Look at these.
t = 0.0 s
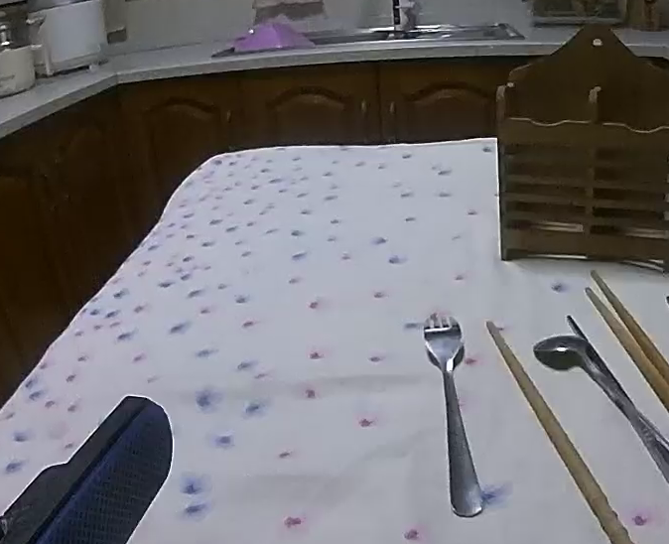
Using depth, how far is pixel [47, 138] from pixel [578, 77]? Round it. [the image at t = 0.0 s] 119 centimetres
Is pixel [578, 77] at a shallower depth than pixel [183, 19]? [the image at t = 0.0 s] Yes
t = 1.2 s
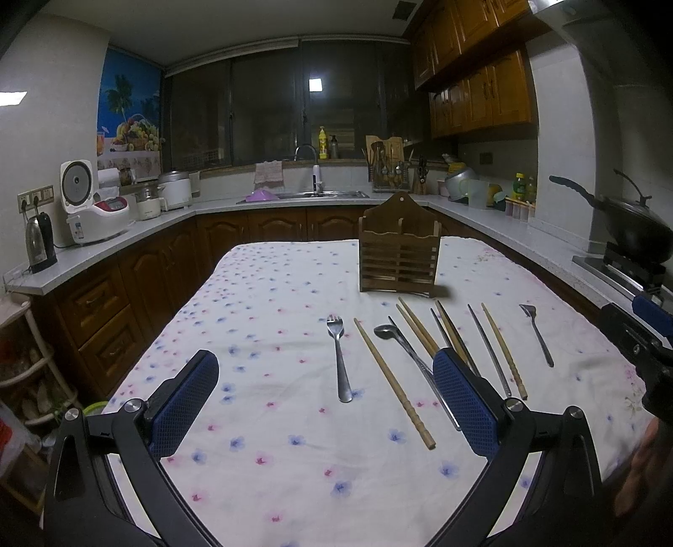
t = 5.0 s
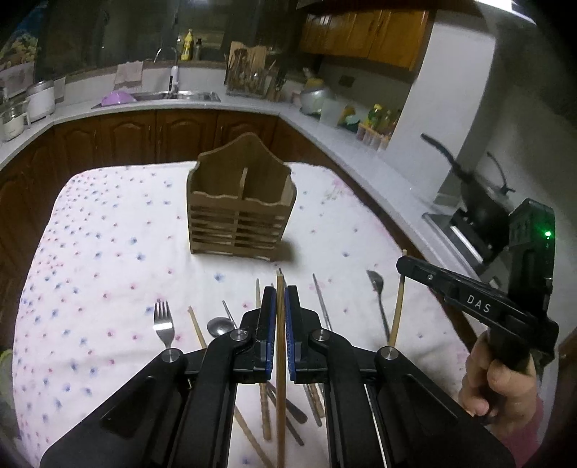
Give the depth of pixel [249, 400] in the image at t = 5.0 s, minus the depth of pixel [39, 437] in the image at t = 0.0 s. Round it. -13 centimetres
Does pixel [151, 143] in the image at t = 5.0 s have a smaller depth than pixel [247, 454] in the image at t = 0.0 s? No
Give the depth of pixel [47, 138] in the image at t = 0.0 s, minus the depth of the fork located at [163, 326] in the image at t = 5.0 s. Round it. 102 centimetres
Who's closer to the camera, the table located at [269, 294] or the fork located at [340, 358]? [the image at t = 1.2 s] The fork
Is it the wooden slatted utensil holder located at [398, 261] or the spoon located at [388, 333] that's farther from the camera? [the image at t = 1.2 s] The wooden slatted utensil holder
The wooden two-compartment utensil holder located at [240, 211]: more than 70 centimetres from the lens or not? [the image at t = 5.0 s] No
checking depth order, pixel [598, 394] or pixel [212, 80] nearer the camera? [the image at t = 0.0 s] Pixel [598, 394]
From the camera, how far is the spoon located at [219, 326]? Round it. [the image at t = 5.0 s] 26 centimetres
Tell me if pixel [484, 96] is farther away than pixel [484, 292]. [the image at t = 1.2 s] Yes
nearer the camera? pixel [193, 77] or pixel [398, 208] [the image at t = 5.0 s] Pixel [398, 208]
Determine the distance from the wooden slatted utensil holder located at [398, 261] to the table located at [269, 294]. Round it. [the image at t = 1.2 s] 25 centimetres
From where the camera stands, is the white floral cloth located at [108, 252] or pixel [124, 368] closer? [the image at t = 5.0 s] Pixel [124, 368]
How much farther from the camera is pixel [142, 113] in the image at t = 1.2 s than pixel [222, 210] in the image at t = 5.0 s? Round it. 117 centimetres
